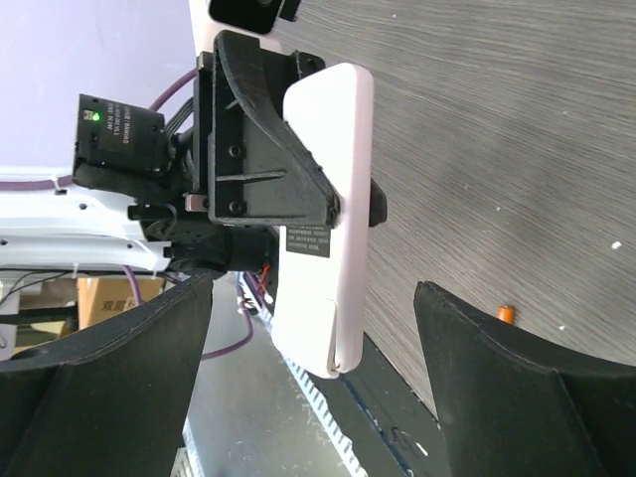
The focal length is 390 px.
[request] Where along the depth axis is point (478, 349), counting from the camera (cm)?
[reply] Around 9.0 centimeters
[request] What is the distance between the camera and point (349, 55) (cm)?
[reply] Around 45.4 centimeters
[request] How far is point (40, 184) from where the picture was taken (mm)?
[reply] Around 315 millimeters
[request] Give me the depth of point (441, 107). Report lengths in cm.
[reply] Around 34.5 centimeters
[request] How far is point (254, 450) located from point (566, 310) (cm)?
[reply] Around 46.0 centimeters
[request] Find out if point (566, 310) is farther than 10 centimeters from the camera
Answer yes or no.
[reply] Yes
